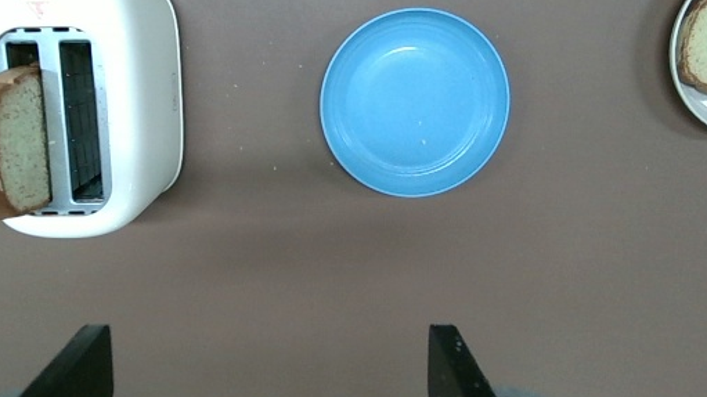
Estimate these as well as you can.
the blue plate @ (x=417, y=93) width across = 19.6 centimetres
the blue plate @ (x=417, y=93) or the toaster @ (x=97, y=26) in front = The toaster
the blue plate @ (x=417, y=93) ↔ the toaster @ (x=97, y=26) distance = 32.5 centimetres
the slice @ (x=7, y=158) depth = 37.0 centimetres
